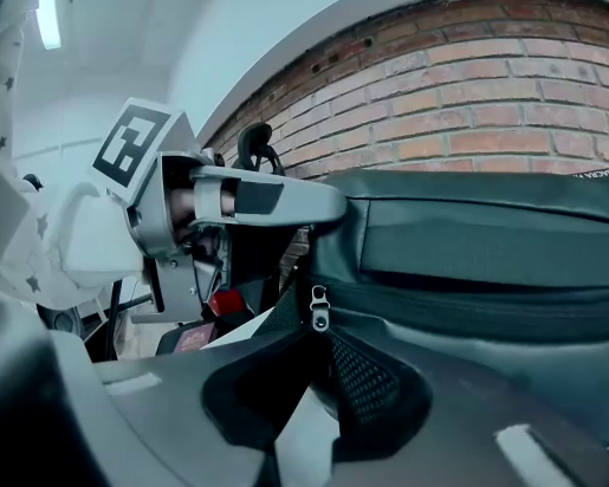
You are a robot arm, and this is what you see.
Input: How far is the point at <209, 155> from me, looking through this camera, in m?
Output: 0.137 metres
Input: As seen in the photo, which lies farther from the camera: the point at <222, 108> or the point at <331, 190>?
Output: the point at <222, 108>
Input: How far is the point at <209, 155> away from the point at <460, 320>, in m?
Output: 0.228 metres
Input: what is distance of the point at <396, 84> to the camera
Answer in m.
Output: 0.312 metres
